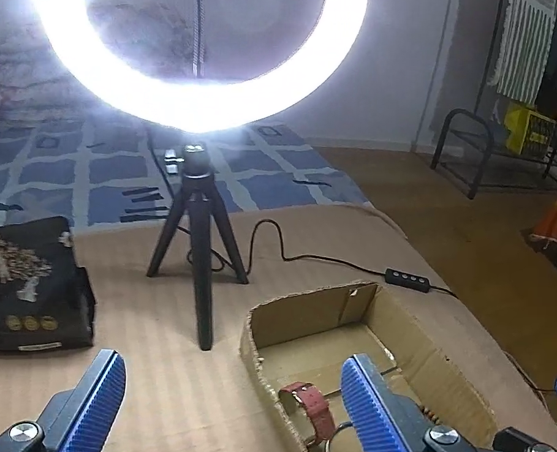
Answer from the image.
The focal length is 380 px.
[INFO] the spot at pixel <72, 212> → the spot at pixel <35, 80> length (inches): 21.6
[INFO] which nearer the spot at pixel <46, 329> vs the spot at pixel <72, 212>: spot at pixel <46, 329>
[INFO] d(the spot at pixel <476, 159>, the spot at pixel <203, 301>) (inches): 95.0
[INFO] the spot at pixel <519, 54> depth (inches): 58.9
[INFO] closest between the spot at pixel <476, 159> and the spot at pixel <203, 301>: spot at pixel <203, 301>
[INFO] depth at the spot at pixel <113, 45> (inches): 9.9
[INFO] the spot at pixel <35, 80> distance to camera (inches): 31.8
